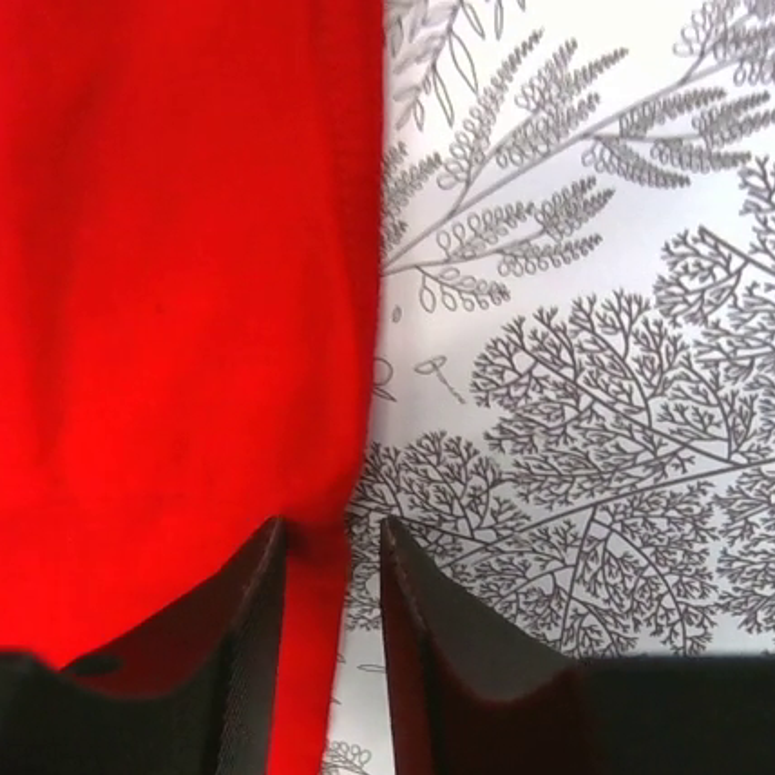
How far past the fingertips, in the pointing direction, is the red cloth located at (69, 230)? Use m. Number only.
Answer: 0.048
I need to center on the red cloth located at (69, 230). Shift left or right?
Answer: left
